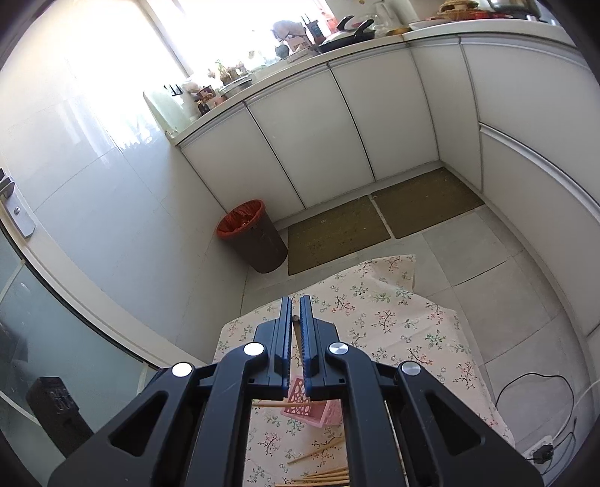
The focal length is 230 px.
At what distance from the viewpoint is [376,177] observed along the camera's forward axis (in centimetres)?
112.5

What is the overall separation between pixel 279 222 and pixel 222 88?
971 millimetres

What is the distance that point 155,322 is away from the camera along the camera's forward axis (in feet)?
1.933

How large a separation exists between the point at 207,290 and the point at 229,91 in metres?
1.164

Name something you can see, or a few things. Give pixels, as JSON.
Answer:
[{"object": "bamboo chopstick", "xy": [296, 330]}]

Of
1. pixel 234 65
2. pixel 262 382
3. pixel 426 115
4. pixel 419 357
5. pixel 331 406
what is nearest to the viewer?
pixel 262 382

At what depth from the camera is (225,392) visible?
5.6cm

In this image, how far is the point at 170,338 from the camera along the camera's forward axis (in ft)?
2.034

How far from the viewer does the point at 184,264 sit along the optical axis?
815 mm

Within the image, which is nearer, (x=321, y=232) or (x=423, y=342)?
(x=423, y=342)

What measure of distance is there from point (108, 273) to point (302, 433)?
62.8cm

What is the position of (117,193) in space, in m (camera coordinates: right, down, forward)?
(-0.591, -0.180, 0.580)

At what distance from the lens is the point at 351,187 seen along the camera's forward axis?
1.167 m

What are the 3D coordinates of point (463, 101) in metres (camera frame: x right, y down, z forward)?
(0.616, -0.539, 0.553)

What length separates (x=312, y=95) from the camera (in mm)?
842

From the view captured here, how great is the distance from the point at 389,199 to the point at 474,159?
509 millimetres

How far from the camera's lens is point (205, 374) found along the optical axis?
7.1cm

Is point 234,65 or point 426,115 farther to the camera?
point 234,65
